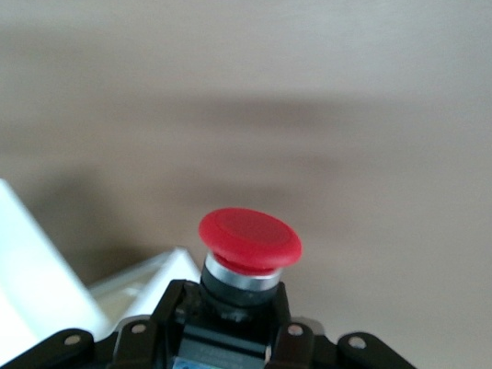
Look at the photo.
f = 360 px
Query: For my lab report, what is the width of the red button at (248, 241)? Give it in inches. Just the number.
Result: 1.5
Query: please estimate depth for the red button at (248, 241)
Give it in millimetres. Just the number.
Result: 121
